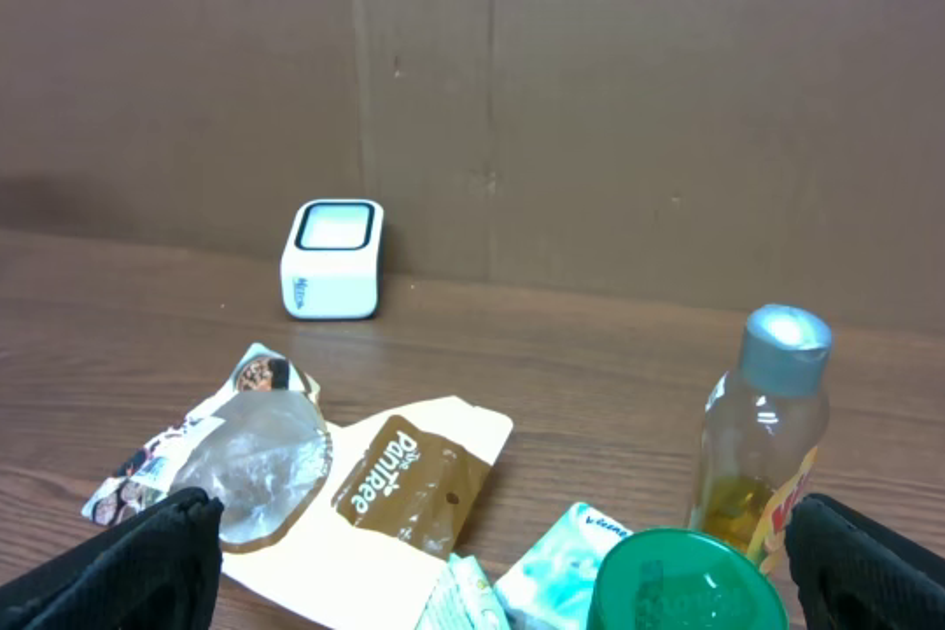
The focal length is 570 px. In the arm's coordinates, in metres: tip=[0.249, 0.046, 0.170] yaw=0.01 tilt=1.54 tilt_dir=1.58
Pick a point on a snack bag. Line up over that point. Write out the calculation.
Snack bag: at (350, 497)
Spot straight below the gripper: below the picture
Error right in the picture: about -0.079 m
Error up in the picture: about 0.139 m
Picture right, in the arm's axes = (cos(yaw), sin(yaw)) = (cos(0.01), sin(0.01)) = (1.000, 0.010)
Picture up, in the arm's axes = (-sin(yaw), cos(yaw)) = (-0.010, 1.000)
Move = error right * picture right + error up * picture up = -0.079 * (1.000, 0.010) + 0.139 * (-0.010, 1.000) = (-0.080, 0.138) m
New position = tip + move = (0.249, 0.046) + (-0.080, 0.138) = (0.169, 0.184) m
Distance to move = sqrt((-0.080)^2 + 0.138^2) = 0.160 m
Lined up before the move (within 0.02 m)? 0.160 >= 0.02, so no
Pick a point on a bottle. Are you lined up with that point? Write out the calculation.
Bottle: at (765, 408)
Spot straight below the gripper: below the picture
Error right in the picture: about 0.098 m
Error up in the picture: about 0.111 m
Picture right, in the arm's axes = (cos(yaw), sin(yaw)) = (cos(0.01), sin(0.01)) = (1.000, 0.010)
Picture up, in the arm's axes = (-sin(yaw), cos(yaw)) = (-0.010, 1.000)
Move = error right * picture right + error up * picture up = 0.098 * (1.000, 0.010) + 0.111 * (-0.010, 1.000) = (0.097, 0.112) m
New position = tip + move = (0.249, 0.046) + (0.097, 0.112) = (0.346, 0.158) m
Distance to move = sqrt(0.097^2 + 0.112^2) = 0.148 m
Lined up (within 0.02 m)? 0.148 >= 0.02, so no
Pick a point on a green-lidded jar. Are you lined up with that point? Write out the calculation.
Green-lidded jar: at (676, 580)
Spot straight below the gripper: below the picture
Error right in the picture: about 0.060 m
Error up in the picture: about 0.069 m
Picture right, in the arm's axes = (cos(yaw), sin(yaw)) = (cos(0.01), sin(0.01)) = (1.000, 0.010)
Picture up, in the arm's axes = (-sin(yaw), cos(yaw)) = (-0.010, 1.000)
Move = error right * picture right + error up * picture up = 0.060 * (1.000, 0.010) + 0.069 * (-0.010, 1.000) = (0.059, 0.070) m
New position = tip + move = (0.249, 0.046) + (0.059, 0.070) = (0.308, 0.116) m
Distance to move = sqrt(0.059^2 + 0.070^2) = 0.092 m
Lined up (within 0.02 m)? 0.092 >= 0.02, so no
